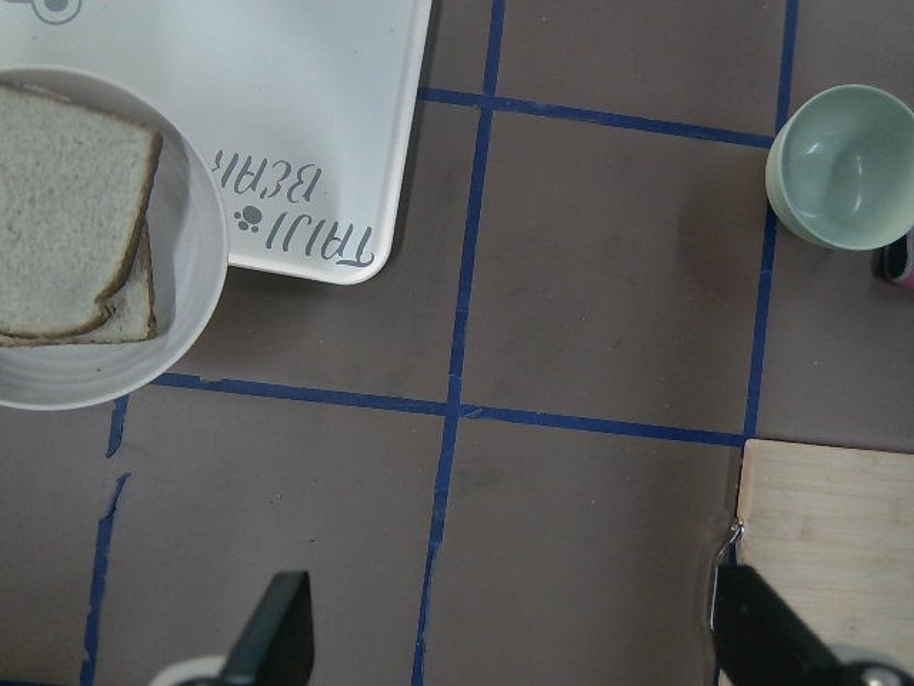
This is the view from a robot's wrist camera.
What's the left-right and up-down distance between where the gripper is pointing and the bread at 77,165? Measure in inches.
Correction is 8.6in to the left and 5.2in up.
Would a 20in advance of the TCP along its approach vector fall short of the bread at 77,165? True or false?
False.
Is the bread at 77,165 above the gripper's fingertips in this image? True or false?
True.
